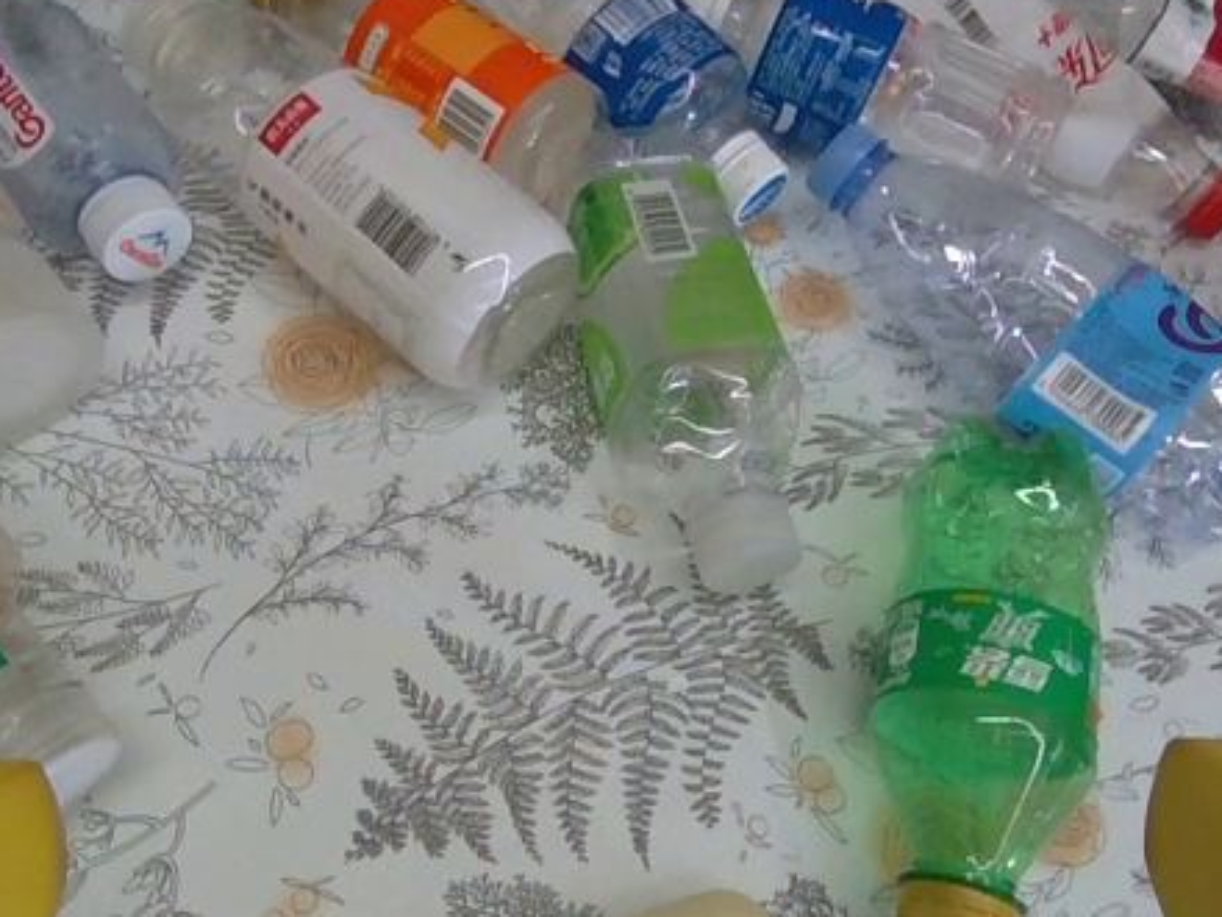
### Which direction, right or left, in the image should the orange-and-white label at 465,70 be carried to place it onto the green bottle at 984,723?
Right

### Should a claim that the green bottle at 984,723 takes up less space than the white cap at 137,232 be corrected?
Yes

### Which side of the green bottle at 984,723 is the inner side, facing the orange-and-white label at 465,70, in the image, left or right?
Left

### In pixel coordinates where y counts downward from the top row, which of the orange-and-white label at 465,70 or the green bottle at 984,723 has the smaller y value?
The orange-and-white label

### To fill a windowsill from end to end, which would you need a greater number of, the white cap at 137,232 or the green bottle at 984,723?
The white cap

